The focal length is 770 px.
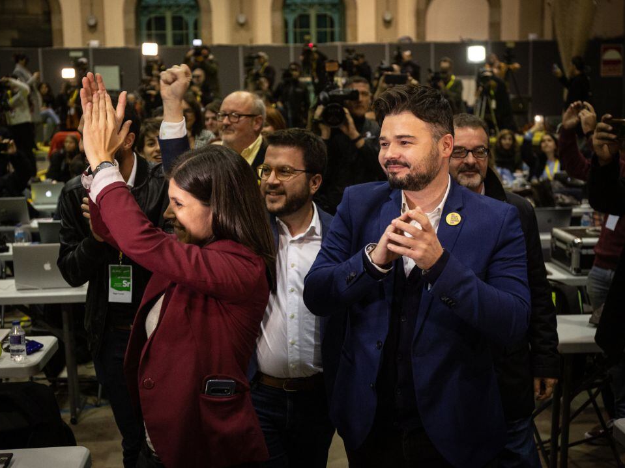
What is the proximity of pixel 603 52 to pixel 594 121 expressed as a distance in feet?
49.4

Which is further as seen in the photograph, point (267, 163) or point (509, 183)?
point (509, 183)

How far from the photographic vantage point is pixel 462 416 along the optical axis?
194 cm

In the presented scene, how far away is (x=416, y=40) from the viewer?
19.3 metres

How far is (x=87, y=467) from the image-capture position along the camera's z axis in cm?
224

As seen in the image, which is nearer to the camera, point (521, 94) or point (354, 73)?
point (354, 73)

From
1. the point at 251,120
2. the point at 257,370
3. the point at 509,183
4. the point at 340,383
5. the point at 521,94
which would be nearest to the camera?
the point at 340,383

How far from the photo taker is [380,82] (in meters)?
6.56

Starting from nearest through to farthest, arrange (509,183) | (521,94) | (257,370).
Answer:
1. (257,370)
2. (509,183)
3. (521,94)

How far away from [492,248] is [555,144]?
735 cm

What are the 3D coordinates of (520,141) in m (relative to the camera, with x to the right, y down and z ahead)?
(2.93, -1.30, 10.82)

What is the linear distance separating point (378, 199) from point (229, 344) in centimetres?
56

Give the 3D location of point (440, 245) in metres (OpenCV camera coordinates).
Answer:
(0.30, 0.03, 1.77)

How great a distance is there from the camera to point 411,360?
1.94 metres

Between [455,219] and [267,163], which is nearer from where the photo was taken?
[455,219]

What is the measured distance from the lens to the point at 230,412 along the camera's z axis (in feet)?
6.48

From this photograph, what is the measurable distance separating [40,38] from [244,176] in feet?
62.7

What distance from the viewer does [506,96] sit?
10949 mm

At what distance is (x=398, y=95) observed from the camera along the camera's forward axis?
1927 mm

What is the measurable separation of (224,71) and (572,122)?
14.4 metres

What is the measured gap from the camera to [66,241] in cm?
299

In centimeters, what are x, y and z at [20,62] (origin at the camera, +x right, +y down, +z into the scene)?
(-540, -318, 1407)

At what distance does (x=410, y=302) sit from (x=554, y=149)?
290 inches
